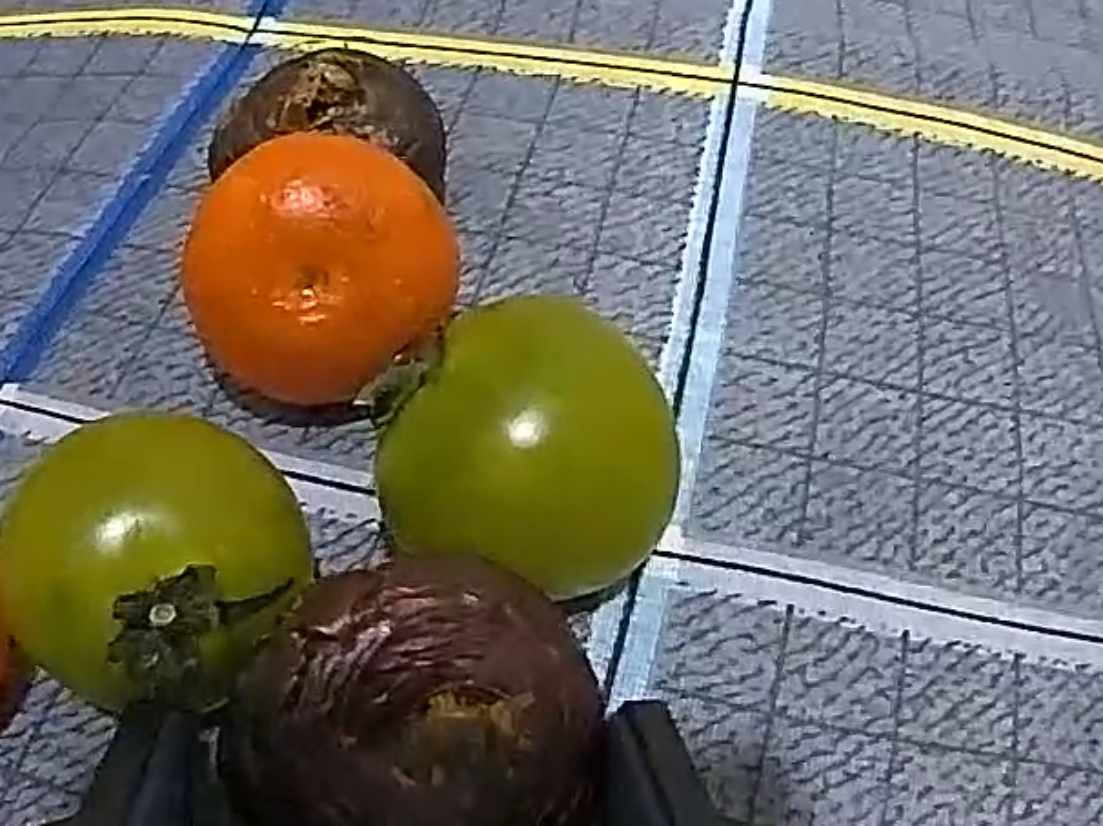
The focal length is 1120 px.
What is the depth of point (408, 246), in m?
0.146
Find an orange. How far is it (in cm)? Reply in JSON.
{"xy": [323, 255], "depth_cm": 14.3}
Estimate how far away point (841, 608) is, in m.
0.134
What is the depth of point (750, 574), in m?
0.139
